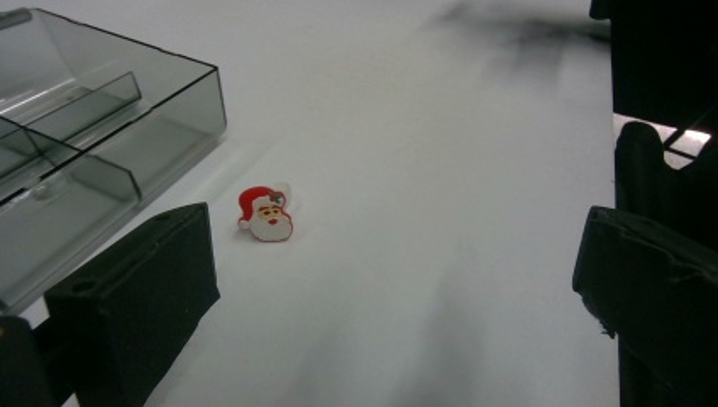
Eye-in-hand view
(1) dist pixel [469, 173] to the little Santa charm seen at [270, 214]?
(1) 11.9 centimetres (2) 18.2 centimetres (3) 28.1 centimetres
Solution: 1
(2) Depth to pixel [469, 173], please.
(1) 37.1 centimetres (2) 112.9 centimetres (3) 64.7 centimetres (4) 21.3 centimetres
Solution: 4
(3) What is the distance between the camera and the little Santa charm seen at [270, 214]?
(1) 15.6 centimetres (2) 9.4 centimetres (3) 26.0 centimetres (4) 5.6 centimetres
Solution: 1
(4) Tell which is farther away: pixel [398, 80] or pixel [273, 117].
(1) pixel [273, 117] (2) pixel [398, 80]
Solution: 2
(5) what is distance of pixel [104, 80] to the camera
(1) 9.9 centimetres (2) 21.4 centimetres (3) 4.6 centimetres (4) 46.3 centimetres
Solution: 2
